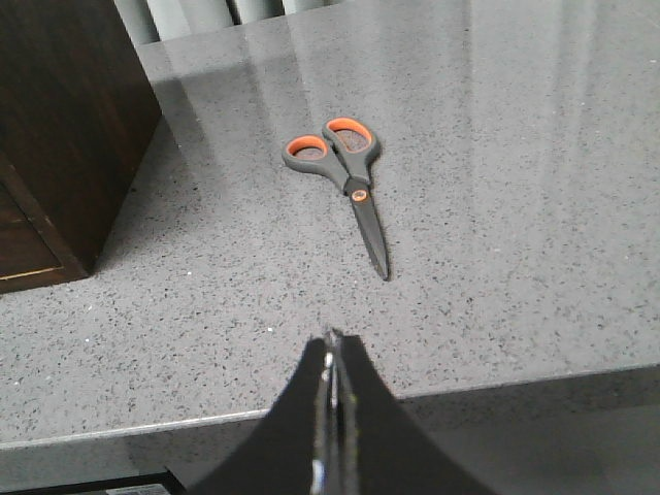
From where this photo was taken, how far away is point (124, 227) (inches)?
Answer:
15.9 inches
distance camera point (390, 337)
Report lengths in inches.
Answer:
10.9 inches
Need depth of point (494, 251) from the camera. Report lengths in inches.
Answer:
12.3 inches
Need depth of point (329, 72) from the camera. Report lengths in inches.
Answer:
22.3 inches
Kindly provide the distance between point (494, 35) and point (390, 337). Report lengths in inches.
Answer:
16.5 inches
